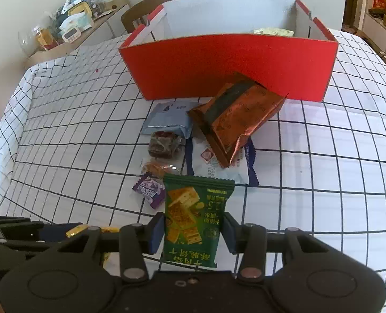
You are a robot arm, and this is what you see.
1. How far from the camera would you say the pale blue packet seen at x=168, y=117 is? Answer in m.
0.258 meters
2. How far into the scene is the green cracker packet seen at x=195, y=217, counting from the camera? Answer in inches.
5.1 inches
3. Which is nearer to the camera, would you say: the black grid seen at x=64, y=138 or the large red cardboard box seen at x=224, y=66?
The large red cardboard box
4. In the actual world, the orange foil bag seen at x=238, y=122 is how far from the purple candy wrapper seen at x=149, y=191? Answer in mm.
121 millimeters
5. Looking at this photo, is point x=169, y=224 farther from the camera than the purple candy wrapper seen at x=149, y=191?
No
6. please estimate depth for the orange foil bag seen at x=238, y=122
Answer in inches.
7.7 inches
